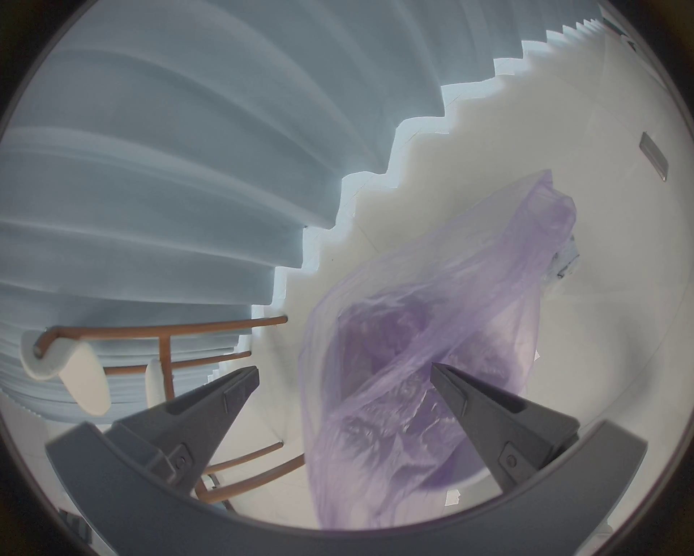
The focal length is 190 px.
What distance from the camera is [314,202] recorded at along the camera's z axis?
41.8 cm

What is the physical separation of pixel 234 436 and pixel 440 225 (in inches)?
60.82

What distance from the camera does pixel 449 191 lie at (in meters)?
0.356

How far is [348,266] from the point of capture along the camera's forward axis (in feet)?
1.606

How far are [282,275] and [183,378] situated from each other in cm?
107.6

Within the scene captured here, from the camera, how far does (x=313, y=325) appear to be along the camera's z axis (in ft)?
1.770

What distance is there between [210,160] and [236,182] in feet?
0.190

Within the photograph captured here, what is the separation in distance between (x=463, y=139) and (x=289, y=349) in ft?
2.565

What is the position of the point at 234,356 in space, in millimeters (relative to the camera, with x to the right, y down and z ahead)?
(-488, 343, 711)

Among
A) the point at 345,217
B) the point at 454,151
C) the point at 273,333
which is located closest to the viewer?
the point at 454,151

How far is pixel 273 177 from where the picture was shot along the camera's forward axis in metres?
0.318

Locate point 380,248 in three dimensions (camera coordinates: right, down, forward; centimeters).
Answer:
(8.4, -7.3, 44.2)

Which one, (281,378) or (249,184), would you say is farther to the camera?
(281,378)

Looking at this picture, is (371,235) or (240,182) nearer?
(240,182)

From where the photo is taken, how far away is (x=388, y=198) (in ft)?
1.457

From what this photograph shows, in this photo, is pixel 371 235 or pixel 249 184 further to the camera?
pixel 371 235

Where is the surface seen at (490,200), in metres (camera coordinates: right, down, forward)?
(0.293, -0.158, 0.304)

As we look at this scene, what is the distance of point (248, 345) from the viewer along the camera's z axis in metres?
0.765

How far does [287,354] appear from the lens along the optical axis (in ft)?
1.977

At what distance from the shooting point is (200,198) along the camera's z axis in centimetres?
30.8

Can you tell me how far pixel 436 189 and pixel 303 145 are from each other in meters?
0.312

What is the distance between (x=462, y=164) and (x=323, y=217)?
0.351 metres

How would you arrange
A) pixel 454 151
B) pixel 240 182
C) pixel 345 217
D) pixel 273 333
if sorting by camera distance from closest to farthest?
1. pixel 240 182
2. pixel 454 151
3. pixel 345 217
4. pixel 273 333
